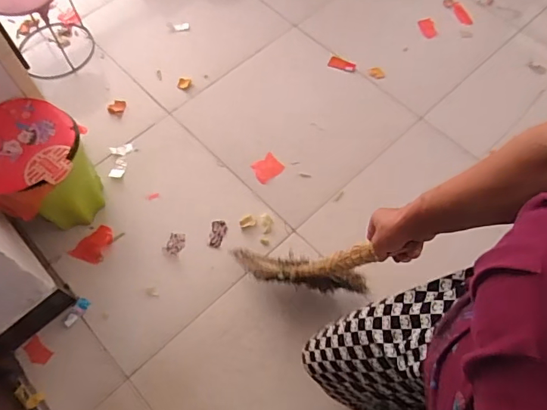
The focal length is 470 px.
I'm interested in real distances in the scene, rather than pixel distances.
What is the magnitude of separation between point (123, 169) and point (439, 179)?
3.465 ft

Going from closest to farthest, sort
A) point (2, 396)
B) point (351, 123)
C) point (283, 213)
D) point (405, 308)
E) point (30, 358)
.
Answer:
point (405, 308)
point (2, 396)
point (30, 358)
point (283, 213)
point (351, 123)

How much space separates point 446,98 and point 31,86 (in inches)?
54.91

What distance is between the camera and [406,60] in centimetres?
184.5

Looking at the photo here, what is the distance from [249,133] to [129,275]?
63.7cm

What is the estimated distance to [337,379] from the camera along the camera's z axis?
0.717 meters

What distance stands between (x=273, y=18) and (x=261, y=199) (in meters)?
0.889

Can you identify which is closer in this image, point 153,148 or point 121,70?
point 153,148

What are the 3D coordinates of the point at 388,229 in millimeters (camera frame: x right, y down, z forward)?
(153, 32, 625)

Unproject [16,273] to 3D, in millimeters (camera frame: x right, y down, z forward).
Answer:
(-629, 167, 1153)

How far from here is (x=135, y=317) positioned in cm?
131.9

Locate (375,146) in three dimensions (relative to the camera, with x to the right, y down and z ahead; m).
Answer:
(0.360, -0.207, 1.654)

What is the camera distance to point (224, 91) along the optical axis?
1.775m

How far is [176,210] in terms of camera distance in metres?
1.494

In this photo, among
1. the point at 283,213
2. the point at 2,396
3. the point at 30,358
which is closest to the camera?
the point at 2,396

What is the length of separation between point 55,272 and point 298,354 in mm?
767

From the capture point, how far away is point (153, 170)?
61.88 inches

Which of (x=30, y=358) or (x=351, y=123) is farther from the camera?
(x=351, y=123)

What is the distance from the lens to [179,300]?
4.434 feet

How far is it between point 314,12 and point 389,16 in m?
0.319

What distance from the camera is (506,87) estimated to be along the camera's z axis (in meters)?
1.762

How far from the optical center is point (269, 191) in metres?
1.553
